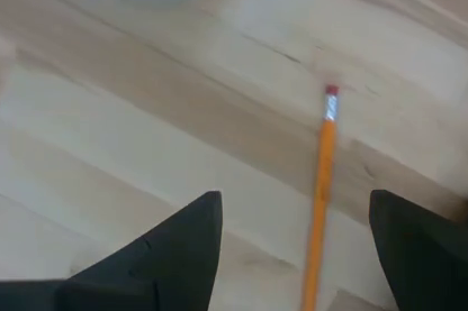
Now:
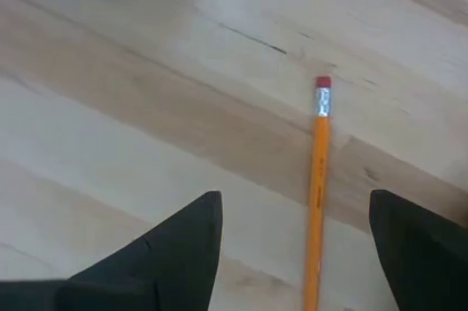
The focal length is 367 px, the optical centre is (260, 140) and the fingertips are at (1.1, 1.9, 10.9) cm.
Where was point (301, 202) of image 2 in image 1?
[306, 194]
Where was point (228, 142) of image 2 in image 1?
[245, 137]
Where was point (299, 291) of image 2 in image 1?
[301, 273]
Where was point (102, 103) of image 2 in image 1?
[139, 99]
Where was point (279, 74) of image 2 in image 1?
[293, 81]
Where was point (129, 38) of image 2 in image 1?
[165, 44]
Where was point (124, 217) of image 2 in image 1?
[149, 198]
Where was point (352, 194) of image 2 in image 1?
[353, 190]
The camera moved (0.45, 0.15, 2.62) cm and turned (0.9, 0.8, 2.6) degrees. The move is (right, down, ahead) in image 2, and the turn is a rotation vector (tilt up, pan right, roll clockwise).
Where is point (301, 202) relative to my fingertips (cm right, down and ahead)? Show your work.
Same point in image 1: (306, 194)
Lens distortion: small
Without the rotation = (306, 194) rotated by (-0.9, -0.8, -2.6) degrees = (303, 198)
Parallax in y = 198 - 202 = -4 px, too small to triangulate
Depth by eye ≈ 19.3 cm
Right of the camera = (x - centre x) · depth / focal length = (301 - 260) · 19.3 / 367 = 2.2 cm
Down from the camera = (y - centre y) · depth / focal length = (202 - 140) · 19.3 / 367 = 3.3 cm
Offset = (right, down, depth) - fingertips = (2.2, 3.3, 19.3) - (1.1, 1.9, 10.9) = (1.1, 1.4, 8.4) cm
Between the fingers? no
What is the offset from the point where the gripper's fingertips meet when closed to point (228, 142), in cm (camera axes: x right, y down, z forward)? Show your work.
Same point in image 1: (245, 137)
Lens distortion: small
Without the rotation = (245, 137) rotated by (-0.9, -0.8, -2.6) degrees = (240, 144)
Parallax in x = 240 - 228 = 12 px
Pixels from centre = 240 - 260 = -20 px
Depth = (focal length · move right - pixels from centre · move ahead) / parallax = (367 · 0.45 - (-20) · 2.62) / 12 = (165.15 - (-52.4)) / 12 = 217.55 / 12 = 18.1 cm
Right of the camera = (x - centre x) · depth / focal length = (228 - 260) · 18.1 / 367 = -1.6 cm
Down from the camera = (y - centre y) · depth / focal length = (142 - 140) · 18.1 / 367 = 0.1 cm
Offset = (right, down, depth) - fingertips = (-1.6, 0.1, 18.1) - (1.1, 1.9, 10.9) = (-2.7, -1.8, 7.2) cm
Between the fingers? no
